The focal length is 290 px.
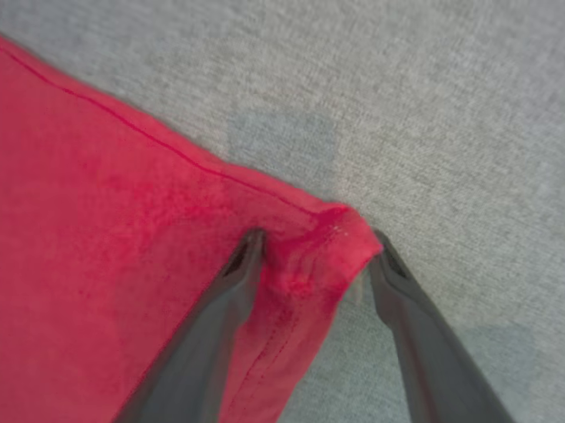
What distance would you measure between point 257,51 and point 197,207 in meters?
0.05

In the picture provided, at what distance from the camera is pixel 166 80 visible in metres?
0.09

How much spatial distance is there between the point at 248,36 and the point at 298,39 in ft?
0.05

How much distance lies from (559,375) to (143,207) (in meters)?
0.17

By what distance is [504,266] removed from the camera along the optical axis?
0.10m

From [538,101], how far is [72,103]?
147 millimetres

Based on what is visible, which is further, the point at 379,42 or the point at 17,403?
the point at 17,403

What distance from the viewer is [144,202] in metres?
0.09

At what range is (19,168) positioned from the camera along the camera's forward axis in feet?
0.31

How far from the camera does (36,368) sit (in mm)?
107

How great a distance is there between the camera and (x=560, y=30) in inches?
3.25

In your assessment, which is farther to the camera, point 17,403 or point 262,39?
point 17,403

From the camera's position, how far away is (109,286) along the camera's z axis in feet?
0.33

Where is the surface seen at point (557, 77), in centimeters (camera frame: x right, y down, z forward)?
(8.9, -4.4, 8.5)

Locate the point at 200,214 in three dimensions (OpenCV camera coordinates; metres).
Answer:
(-0.026, 0.001, 0.094)

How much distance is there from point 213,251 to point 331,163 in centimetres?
4.8

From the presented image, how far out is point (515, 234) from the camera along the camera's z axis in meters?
0.09

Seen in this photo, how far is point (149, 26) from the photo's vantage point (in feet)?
0.28

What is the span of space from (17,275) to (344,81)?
0.13m

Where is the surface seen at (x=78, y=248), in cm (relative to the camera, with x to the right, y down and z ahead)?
(-6.7, 1.2, 9.8)
